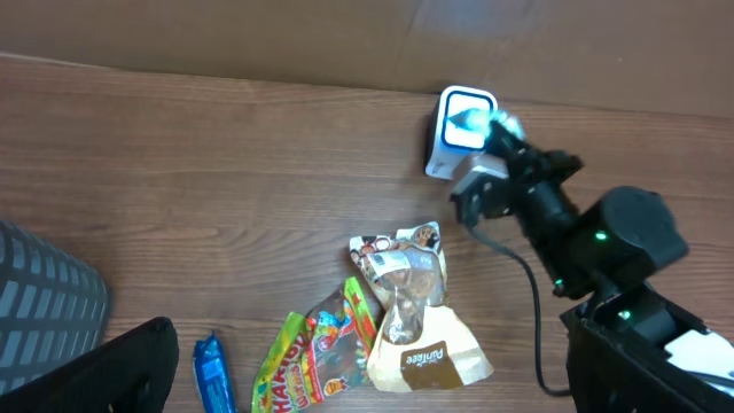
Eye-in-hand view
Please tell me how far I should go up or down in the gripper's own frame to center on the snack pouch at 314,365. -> down: 29.1 cm
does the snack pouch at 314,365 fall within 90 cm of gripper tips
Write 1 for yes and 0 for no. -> 1
